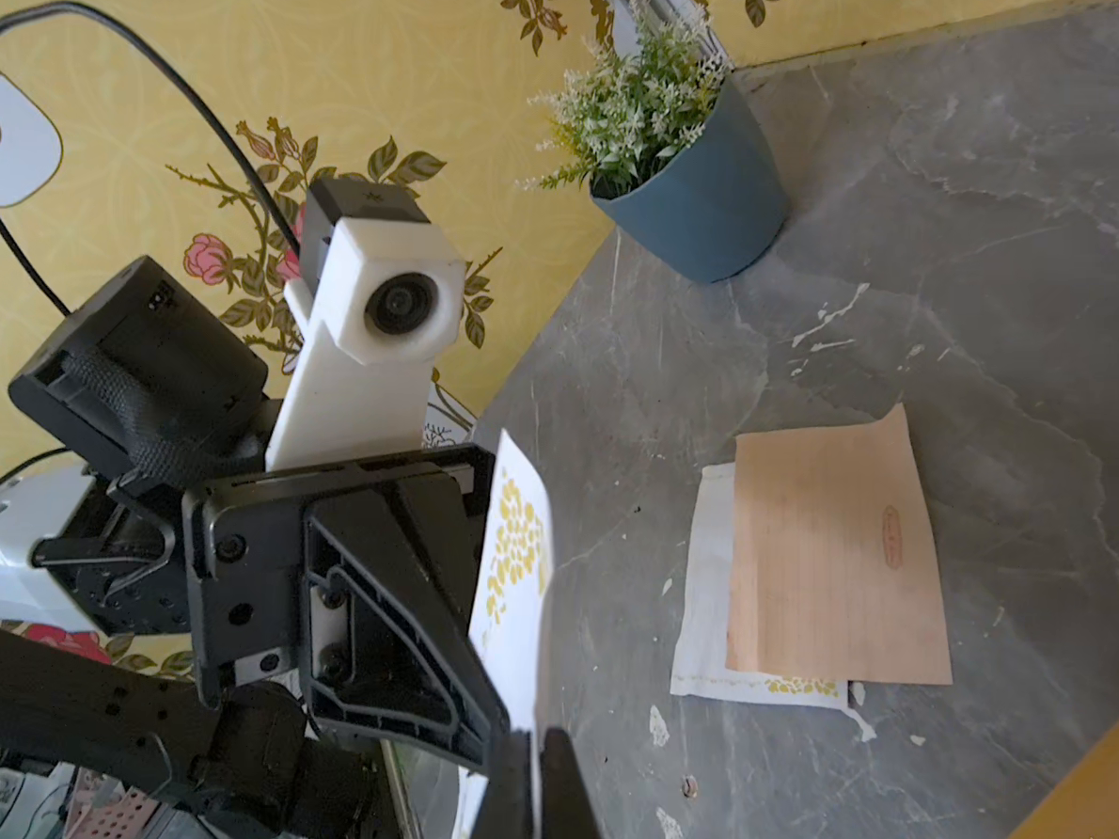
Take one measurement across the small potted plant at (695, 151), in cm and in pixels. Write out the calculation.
Real size ≈ 19.8 cm
Opposite edges: (570, 74), (787, 208)
Apparent size = √((787 − 570)² + (208 − 74)²) = 255 px
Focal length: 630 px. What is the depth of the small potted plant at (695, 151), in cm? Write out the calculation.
Distance = focal length × real size ÷ apparent size = 630 × 19.8 ÷ 255 = 48.9 cm
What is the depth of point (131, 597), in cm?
26.1
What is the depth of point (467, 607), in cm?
15.3
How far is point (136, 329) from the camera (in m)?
0.20
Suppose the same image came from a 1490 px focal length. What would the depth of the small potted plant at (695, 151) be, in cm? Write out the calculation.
Distance = focal length × real size ÷ apparent size = 1490 × 19.8 ÷ 255 = 115.7 cm
